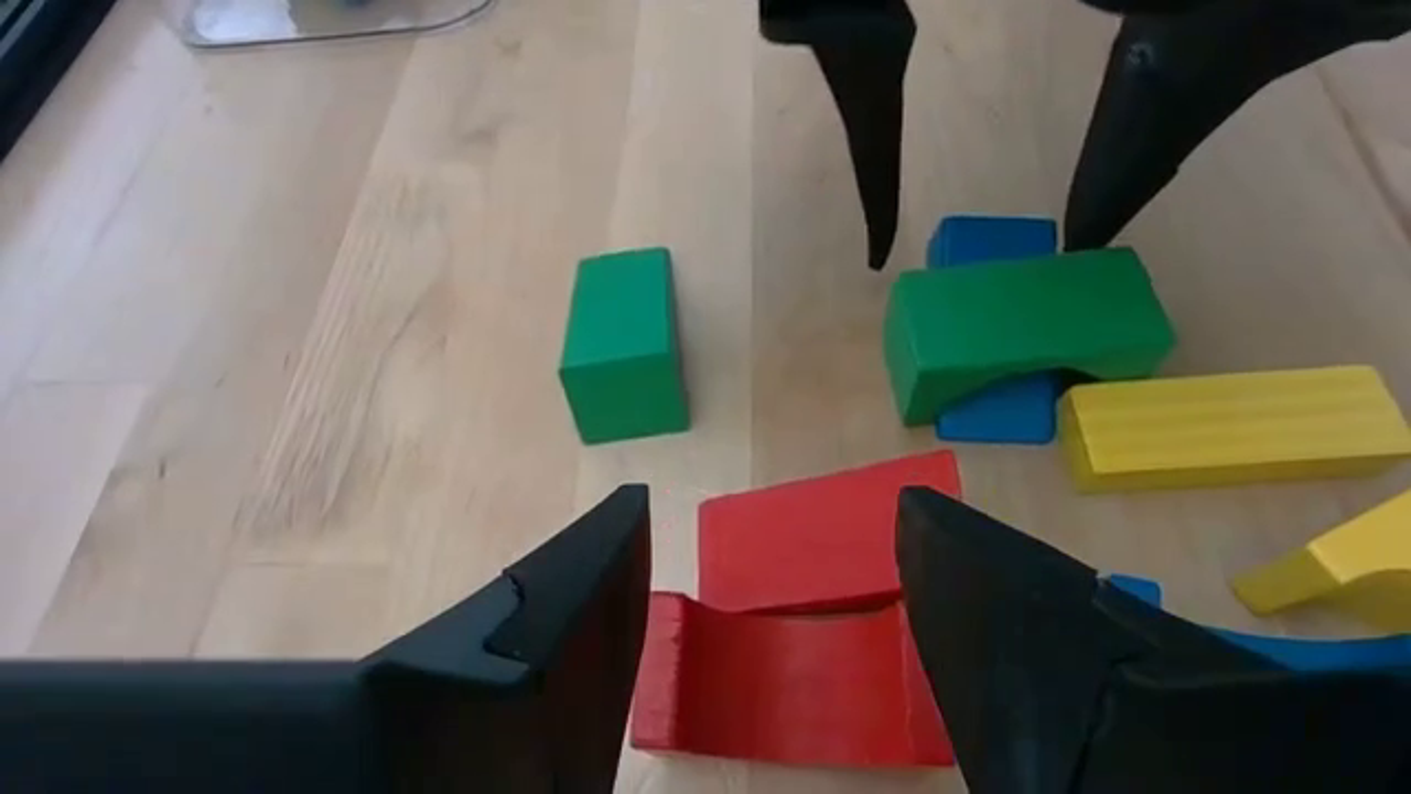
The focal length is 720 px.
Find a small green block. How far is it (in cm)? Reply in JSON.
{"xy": [620, 365], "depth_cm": 18.0}
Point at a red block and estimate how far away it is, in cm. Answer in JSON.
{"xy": [796, 537], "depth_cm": 16.6}
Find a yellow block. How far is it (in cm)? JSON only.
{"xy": [1202, 431], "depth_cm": 16.6}
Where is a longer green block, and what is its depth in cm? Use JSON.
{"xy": [997, 320], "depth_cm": 16.9}
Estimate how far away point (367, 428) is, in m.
0.206
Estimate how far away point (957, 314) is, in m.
0.171
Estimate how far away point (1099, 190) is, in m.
0.174
